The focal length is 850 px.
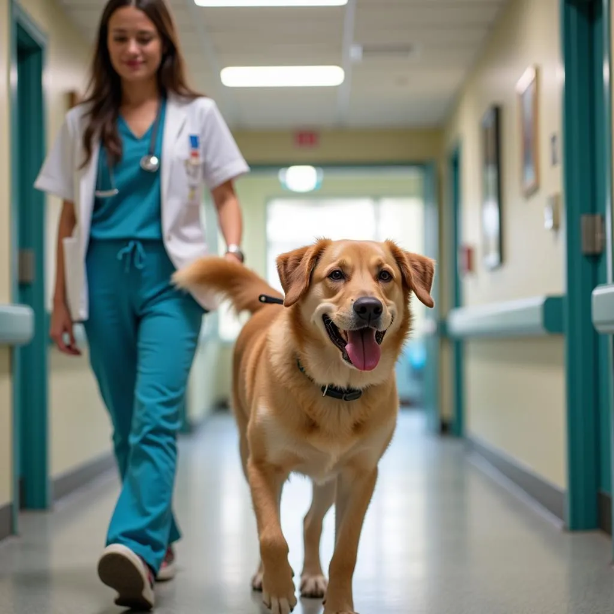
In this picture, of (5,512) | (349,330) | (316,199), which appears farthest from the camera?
(316,199)

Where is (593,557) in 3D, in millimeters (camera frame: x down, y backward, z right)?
(867, -2928, 990)

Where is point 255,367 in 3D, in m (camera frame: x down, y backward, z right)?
(0.16, -2.27, -0.14)

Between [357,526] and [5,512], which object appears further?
[5,512]

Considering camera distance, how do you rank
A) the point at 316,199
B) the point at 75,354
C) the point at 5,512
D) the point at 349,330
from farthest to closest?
1. the point at 316,199
2. the point at 5,512
3. the point at 75,354
4. the point at 349,330

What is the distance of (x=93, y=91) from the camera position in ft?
8.27

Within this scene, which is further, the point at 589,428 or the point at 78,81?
the point at 78,81

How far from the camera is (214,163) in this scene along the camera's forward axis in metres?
2.56

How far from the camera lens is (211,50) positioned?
5.61 metres

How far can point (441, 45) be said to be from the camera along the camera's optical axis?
5.55m

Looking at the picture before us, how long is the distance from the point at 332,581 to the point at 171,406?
2.16 feet

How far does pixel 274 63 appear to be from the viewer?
19.3ft

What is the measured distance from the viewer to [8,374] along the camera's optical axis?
3.36 meters

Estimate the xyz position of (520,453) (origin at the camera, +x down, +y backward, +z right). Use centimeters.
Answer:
(78, -450, 114)

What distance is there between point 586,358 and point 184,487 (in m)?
2.20

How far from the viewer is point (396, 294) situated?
6.73ft

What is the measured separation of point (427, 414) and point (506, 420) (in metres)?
2.92

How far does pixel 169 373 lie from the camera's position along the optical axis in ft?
7.70

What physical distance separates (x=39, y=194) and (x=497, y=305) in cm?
250

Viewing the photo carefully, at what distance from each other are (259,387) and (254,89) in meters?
4.83

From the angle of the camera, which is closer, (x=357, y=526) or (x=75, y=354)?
(x=357, y=526)

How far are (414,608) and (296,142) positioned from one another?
238 inches

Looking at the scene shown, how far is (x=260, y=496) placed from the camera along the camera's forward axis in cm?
201
